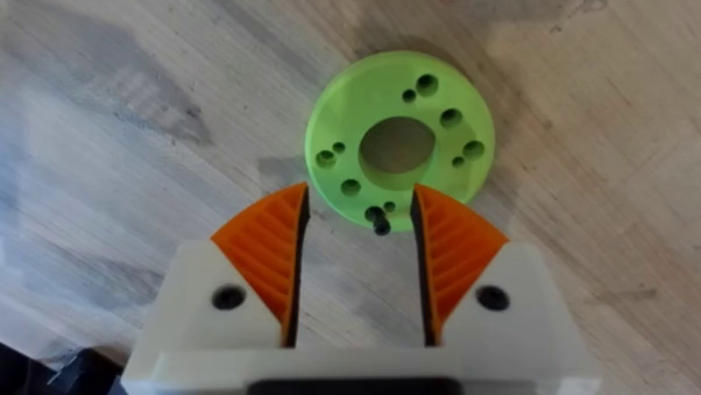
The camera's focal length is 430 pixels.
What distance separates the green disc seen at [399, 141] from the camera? 21.7cm.
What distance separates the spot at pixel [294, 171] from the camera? 23.0cm.
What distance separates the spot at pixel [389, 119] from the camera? 21.2cm.
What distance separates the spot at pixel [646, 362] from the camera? 28.5cm.
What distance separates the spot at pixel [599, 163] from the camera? 22.1cm.
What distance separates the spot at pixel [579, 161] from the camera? 22.0cm.
